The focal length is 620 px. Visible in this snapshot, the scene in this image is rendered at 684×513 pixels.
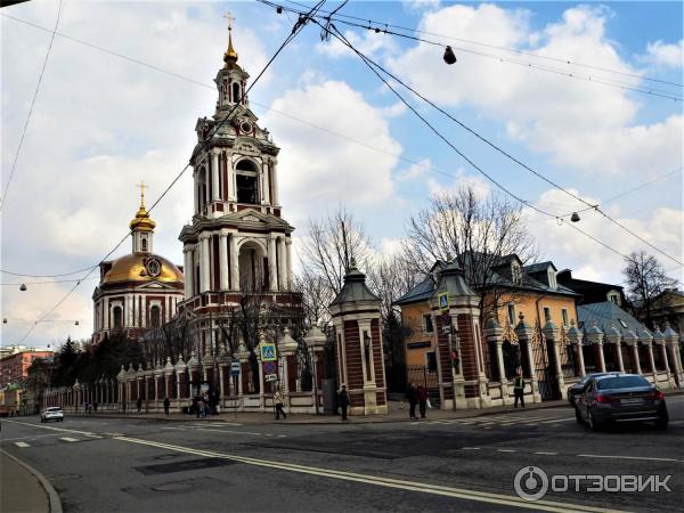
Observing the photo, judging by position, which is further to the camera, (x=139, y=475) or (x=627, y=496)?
(x=139, y=475)

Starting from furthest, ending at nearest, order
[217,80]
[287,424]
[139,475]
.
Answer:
[217,80] > [287,424] > [139,475]

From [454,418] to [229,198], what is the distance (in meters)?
42.1

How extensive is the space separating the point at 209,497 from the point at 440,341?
21312 millimetres

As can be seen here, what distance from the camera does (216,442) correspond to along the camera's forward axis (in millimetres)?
16750

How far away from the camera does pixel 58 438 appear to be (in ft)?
81.0

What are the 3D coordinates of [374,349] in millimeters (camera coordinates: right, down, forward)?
(1449, 4143, 27578)

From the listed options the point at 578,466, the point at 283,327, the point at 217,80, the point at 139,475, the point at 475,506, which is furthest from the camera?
the point at 217,80

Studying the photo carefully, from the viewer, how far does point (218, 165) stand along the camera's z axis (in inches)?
2400

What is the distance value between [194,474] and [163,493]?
63.2 inches

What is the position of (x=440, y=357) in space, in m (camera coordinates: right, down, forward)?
(4.60, 4.71, 28.88)

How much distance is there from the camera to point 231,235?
59062mm

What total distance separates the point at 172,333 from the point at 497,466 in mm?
54938

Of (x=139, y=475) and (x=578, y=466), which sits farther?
(x=139, y=475)

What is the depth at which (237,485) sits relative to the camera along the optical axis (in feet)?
31.1

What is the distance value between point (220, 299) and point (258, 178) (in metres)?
13.9

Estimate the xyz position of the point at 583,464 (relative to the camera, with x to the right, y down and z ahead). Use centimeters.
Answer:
(376, 324, 964)

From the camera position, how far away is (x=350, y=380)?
2738cm

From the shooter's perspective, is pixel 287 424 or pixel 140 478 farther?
pixel 287 424

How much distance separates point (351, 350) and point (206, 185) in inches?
1559

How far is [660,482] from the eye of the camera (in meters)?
7.89

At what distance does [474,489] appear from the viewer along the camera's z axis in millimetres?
8086

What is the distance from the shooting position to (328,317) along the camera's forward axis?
4491 centimetres
